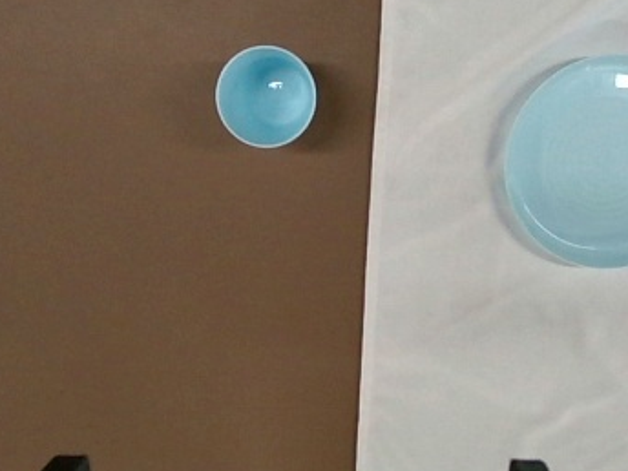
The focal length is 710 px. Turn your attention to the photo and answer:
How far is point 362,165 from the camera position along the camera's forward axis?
626 mm

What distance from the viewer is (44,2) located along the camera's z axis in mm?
617

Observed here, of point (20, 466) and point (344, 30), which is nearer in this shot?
point (344, 30)

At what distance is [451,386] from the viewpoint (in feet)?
2.174

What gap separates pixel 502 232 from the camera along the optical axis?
0.629 m

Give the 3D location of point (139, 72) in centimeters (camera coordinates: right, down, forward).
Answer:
(-15.2, -14.3, 62.4)

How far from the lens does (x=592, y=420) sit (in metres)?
0.659

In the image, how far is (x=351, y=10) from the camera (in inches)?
23.66

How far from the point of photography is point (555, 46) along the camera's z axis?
59.4 centimetres

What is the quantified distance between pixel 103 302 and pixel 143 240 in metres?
0.072

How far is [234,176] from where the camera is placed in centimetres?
63.7

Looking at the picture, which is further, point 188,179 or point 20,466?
point 20,466

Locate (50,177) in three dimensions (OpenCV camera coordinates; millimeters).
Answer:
(-238, -52, 648)

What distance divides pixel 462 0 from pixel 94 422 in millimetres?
519

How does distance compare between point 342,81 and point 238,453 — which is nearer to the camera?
point 342,81

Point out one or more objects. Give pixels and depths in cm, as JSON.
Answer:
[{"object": "blue plate", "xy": [610, 161], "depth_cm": 60.3}]

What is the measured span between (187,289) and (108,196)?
11.0cm

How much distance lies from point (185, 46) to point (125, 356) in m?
0.293
